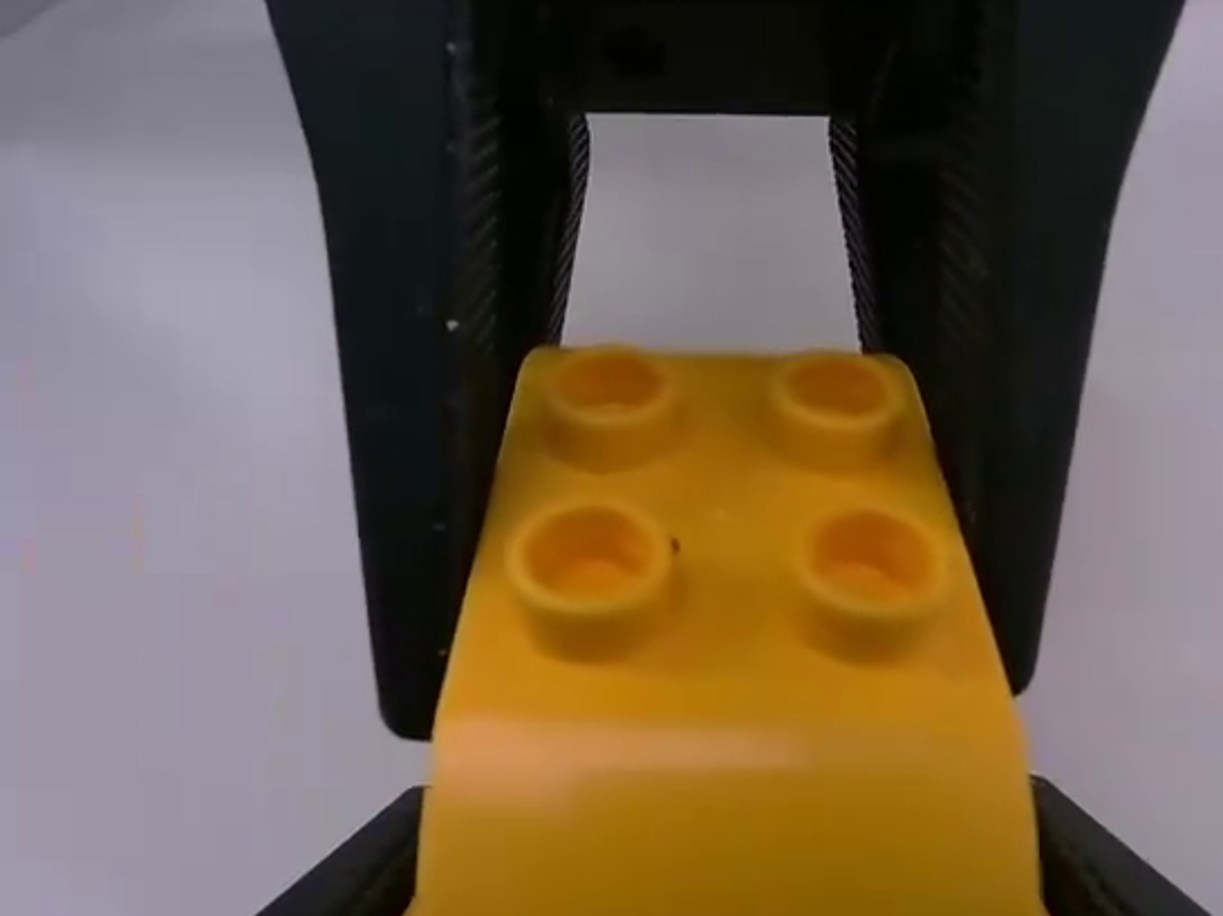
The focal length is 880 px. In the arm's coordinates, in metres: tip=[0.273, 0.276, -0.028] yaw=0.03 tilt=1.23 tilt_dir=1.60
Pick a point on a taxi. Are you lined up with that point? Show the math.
Taxi: at (729, 659)
Going straight down, the gripper lands at: (725, 834)
Error right in the picture: about 0.001 m
Error up in the picture: about -0.011 m (measured in the arm's xy plane; from this camera angle, the point appears above the landing spot)
Picture right, in the arm's axes = (cos(yaw), sin(yaw)) = (cos(0.03), sin(0.03)) = (1.000, 0.030)
Picture up, in the arm's axes = (-sin(yaw), cos(yaw)) = (-0.030, 1.000)
Move = error right * picture right + error up * picture up = 0.001 * (1.000, 0.030) + (-0.011) * (-0.030, 1.000) = (0.001, -0.011) m
New position = tip + move = (0.273, 0.276) + (0.001, -0.011) = (0.274, 0.265) m
Length of the move = sqrt(0.001^2 + (-0.011)^2) = 0.011 m
Lined up (within 0.02 m)? 0.011 < 0.02, so yes
